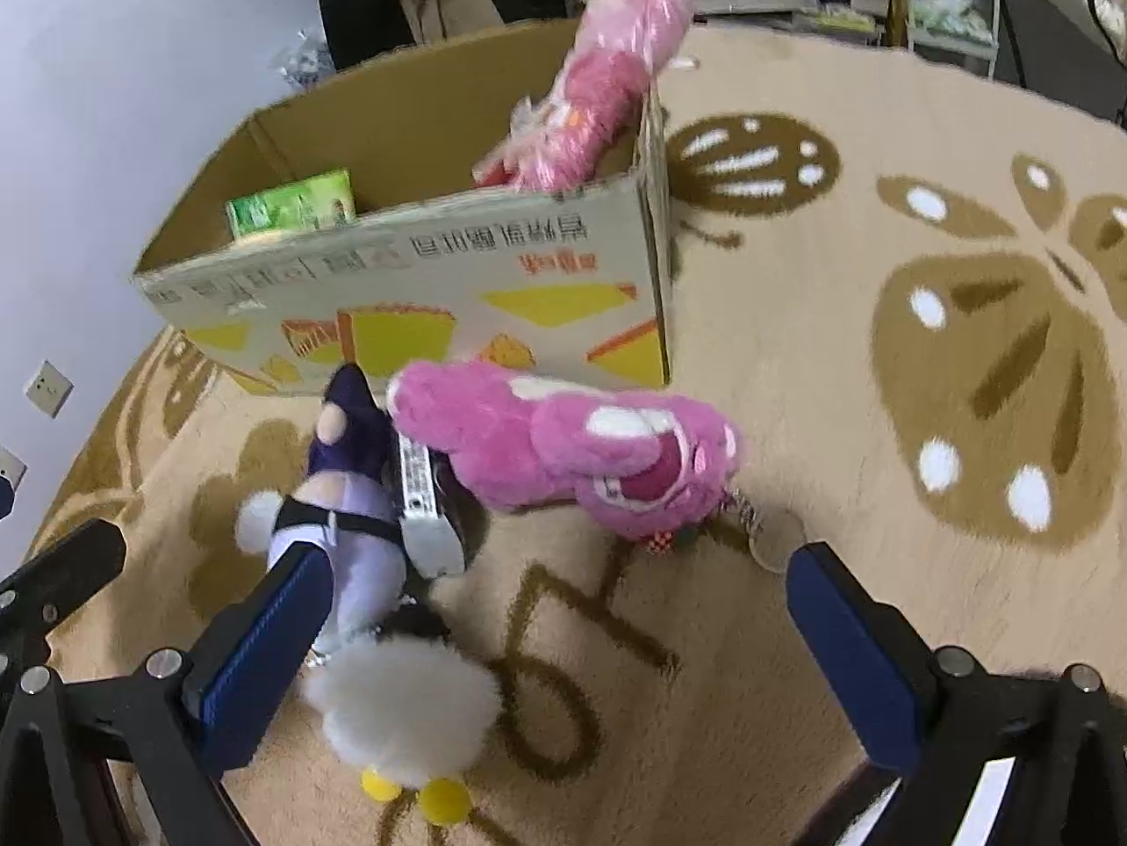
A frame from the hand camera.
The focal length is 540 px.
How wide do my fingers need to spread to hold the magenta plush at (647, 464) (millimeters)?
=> 40
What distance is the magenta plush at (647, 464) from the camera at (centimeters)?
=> 15.3
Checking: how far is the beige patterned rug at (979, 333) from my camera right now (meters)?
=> 0.199
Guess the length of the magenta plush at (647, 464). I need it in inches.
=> 4.6
